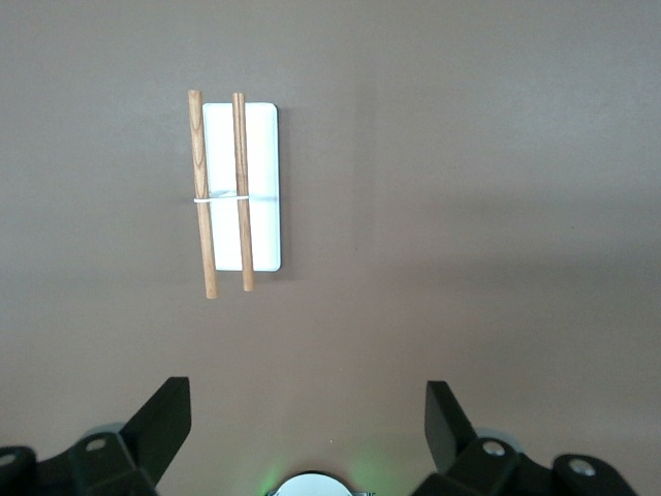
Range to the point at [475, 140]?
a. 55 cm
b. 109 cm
a
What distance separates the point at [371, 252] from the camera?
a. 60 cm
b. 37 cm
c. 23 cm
a
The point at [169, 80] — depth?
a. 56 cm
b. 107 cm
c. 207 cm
a
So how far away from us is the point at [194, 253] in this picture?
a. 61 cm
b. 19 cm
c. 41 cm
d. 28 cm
a
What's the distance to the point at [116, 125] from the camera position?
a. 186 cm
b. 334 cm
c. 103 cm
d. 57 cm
d
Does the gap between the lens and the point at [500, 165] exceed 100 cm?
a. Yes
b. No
b
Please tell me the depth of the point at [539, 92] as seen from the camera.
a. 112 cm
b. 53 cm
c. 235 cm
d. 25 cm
b
